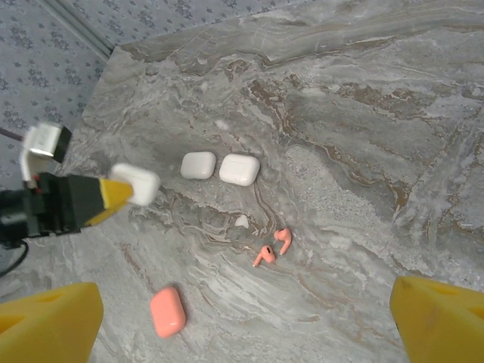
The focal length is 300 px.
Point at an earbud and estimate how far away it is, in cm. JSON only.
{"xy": [283, 234], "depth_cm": 36.4}
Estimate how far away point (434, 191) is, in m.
0.319
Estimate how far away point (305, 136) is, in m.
0.419
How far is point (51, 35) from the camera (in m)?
0.715
